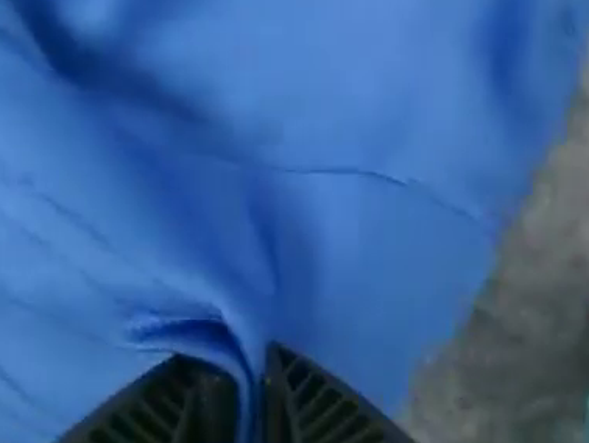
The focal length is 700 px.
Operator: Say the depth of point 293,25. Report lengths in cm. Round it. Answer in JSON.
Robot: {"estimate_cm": 18}
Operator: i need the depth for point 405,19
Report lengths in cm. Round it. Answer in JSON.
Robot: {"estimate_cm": 18}
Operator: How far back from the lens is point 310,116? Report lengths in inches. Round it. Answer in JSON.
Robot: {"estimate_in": 7}
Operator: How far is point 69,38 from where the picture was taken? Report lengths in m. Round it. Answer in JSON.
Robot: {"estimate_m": 0.17}
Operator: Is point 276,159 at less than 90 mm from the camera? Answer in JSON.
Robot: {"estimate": false}
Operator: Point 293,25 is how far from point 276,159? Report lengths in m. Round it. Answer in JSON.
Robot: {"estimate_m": 0.03}
